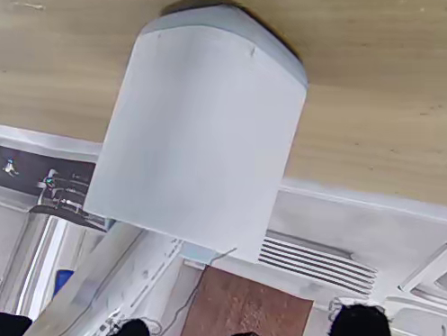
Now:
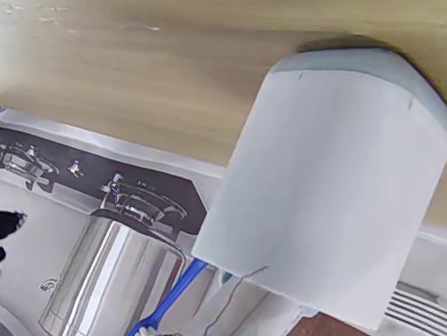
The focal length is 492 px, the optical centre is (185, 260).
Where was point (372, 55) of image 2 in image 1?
[218, 11]
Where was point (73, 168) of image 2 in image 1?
[7, 168]
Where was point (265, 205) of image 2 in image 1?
[136, 154]
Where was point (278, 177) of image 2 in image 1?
[146, 128]
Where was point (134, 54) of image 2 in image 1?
[31, 37]
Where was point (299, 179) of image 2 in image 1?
[163, 127]
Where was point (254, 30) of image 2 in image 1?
out of view
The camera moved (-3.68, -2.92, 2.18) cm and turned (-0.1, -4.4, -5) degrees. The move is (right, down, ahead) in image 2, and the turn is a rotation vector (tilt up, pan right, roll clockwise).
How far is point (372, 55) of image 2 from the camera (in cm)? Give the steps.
Same point in image 1: (218, 11)
Lens distortion: small
Without the rotation = (218, 11) rotated by (0.1, 4.4, 5) degrees = (278, 13)
Disparity in x = 278 - 372 = -94 px
Pixels from centre = 278 - 185 = 93 px
Depth = (focal length · move right - pixels from centre · move ahead) / disparity = (492 · (-3.68) - 93 · 2.18) / (-94) = (-1810.56 - 202.74) / (-94) = -2013.3 / (-94) = 21.4 cm
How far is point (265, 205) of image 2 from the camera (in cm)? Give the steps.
Same point in image 1: (136, 154)
Lens distortion: small
Without the rotation = (136, 154) rotated by (0.1, 4.4, 5) degrees = (183, 151)
Disparity in x = 183 - 265 = -82 px
Pixels from centre = 183 - 185 = -2 px
Depth = (focal length · move right - pixels from centre · move ahead) / disparity = (492 · (-3.68) - (-2) · 2.18) / (-82) = (-1810.56 - (-4.36)) / (-82) = -1806.2 / (-82) = 22.0 cm
